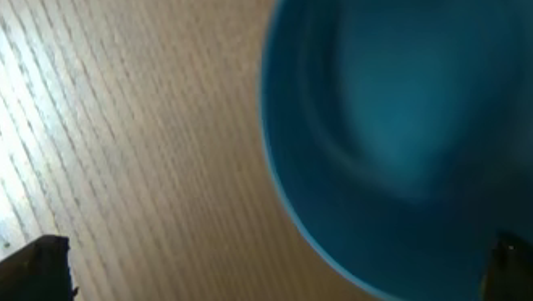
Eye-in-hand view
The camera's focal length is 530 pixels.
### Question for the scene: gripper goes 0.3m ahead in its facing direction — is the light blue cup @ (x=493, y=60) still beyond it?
no

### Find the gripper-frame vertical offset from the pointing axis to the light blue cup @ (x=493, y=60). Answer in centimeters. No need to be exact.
down by 3cm

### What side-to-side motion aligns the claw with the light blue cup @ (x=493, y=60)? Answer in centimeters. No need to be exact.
right by 11cm

